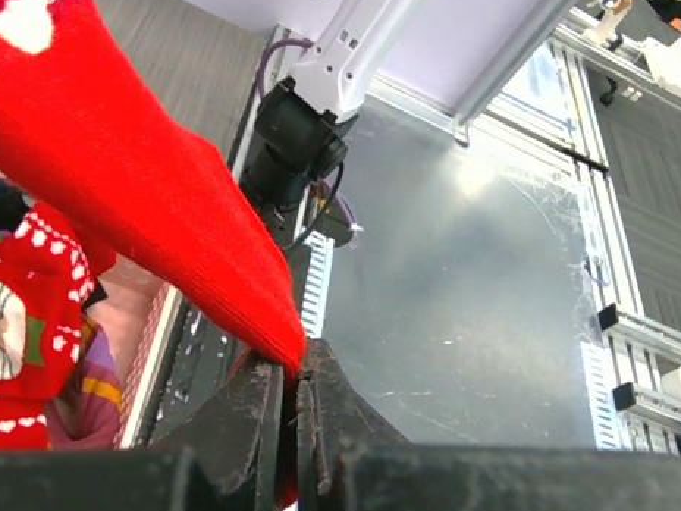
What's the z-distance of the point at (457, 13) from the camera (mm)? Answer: around 843 mm
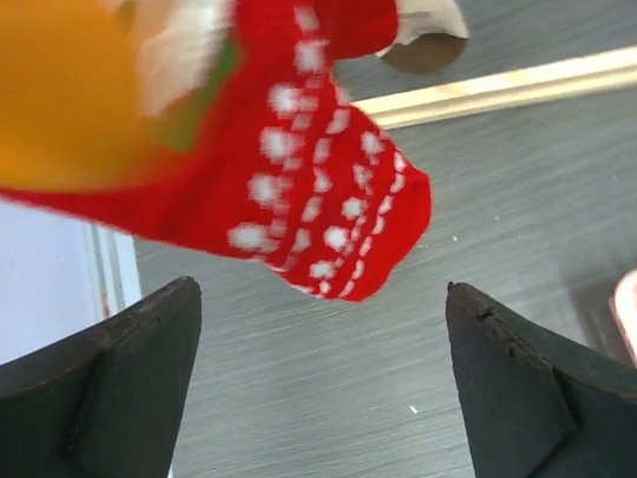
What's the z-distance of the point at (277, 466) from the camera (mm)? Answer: around 423 mm
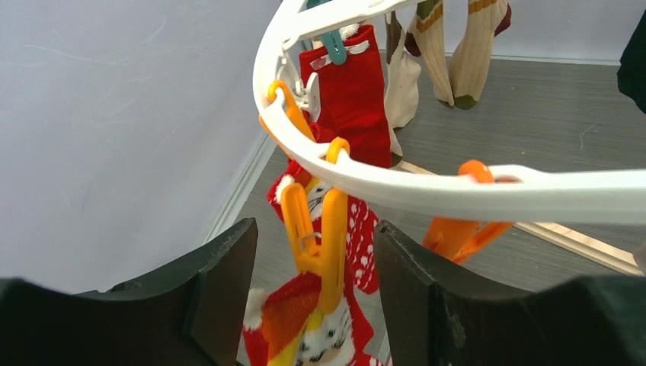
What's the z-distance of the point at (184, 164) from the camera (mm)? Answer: around 638 mm
